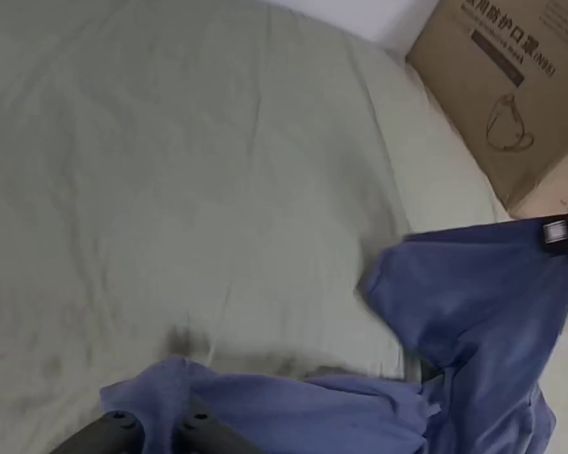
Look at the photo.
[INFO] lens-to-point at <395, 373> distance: 33.9 centimetres
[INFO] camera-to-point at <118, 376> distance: 21.9 centimetres
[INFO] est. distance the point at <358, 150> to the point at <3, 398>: 51.9 centimetres
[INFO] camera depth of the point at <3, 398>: 16.9 centimetres
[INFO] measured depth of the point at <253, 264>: 33.0 centimetres
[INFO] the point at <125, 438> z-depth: 7.3 centimetres
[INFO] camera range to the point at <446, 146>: 73.5 centimetres
